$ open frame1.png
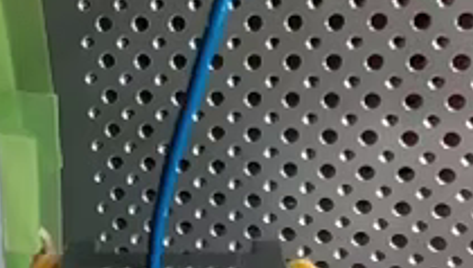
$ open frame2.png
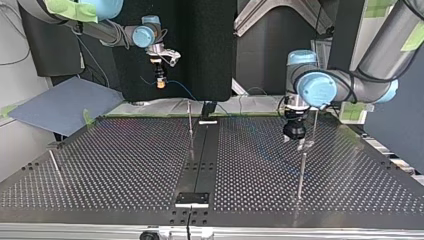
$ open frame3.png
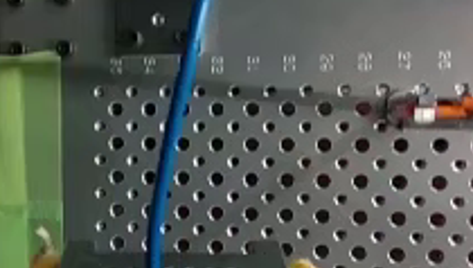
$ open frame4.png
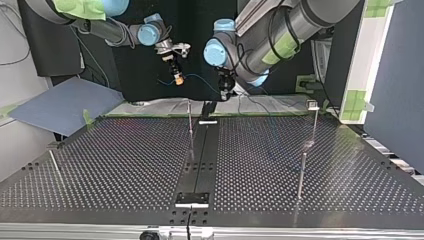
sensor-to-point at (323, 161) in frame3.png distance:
38.6 centimetres.
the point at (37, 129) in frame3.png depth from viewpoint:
40.3 centimetres.
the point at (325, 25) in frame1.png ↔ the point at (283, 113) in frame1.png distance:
5.0 centimetres.
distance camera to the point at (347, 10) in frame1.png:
34.8 centimetres.
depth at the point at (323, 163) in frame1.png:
37.7 centimetres.
